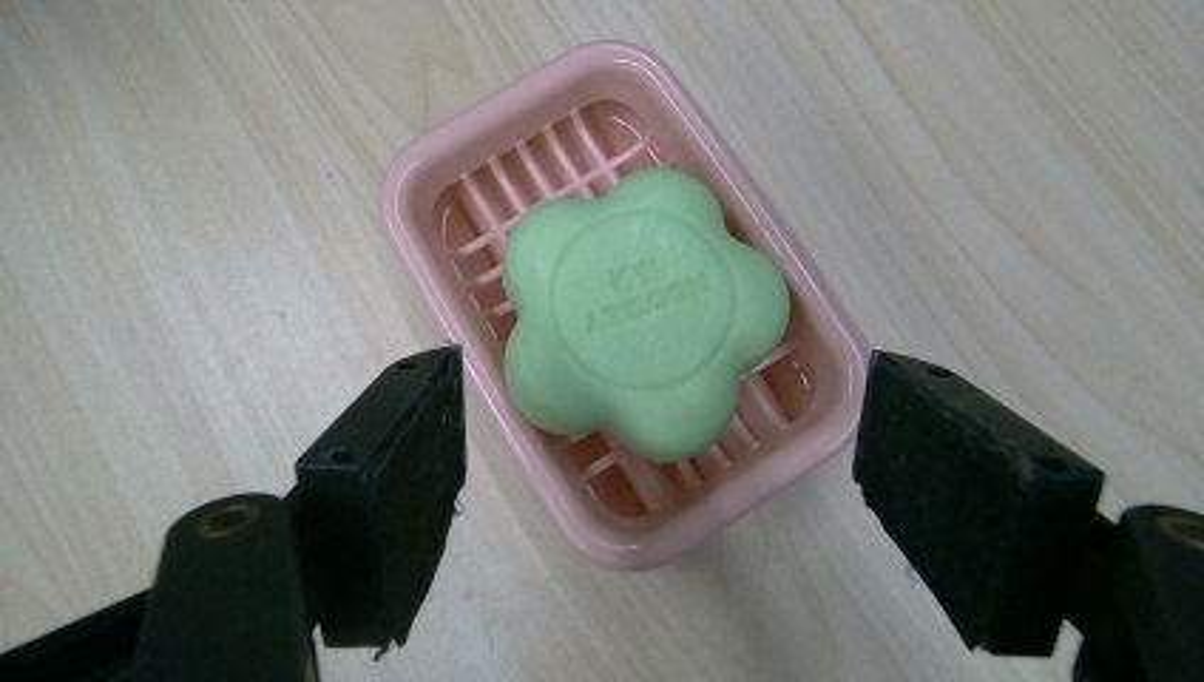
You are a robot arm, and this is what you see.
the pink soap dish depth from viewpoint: 17 cm
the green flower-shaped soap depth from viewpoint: 13 cm
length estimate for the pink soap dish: 12 cm
